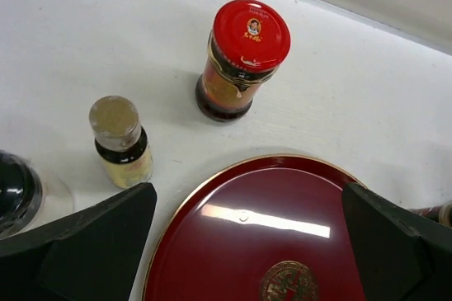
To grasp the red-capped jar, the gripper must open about 0.058 meters.
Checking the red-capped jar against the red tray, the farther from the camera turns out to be the red tray.
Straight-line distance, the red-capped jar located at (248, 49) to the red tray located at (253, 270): 0.223 meters.
